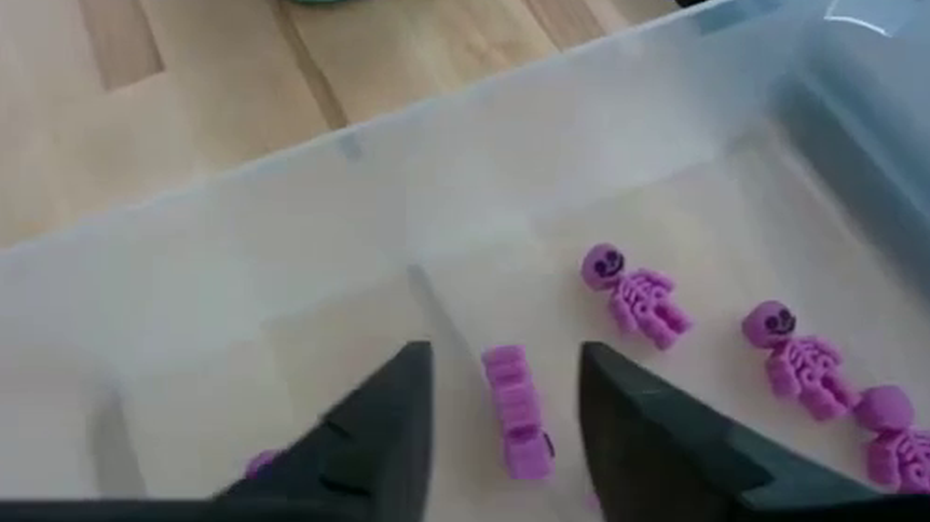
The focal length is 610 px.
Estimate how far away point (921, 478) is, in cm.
15.2
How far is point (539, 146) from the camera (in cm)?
16.7
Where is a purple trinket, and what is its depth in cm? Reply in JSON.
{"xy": [515, 416], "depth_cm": 15.7}
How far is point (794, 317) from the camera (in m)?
0.176
